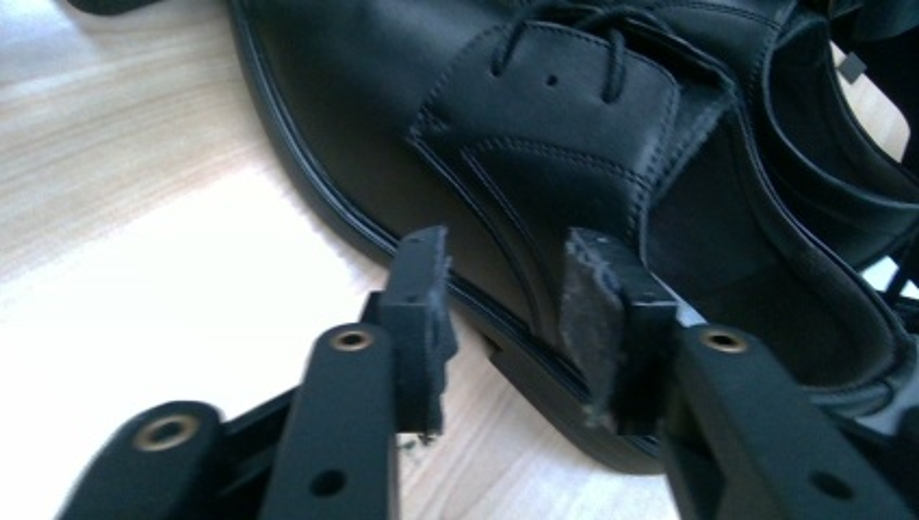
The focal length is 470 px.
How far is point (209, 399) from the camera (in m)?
0.148
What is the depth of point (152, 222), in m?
0.162
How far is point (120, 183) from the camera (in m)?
0.162
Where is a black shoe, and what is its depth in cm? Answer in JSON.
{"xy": [480, 118], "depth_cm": 13.8}
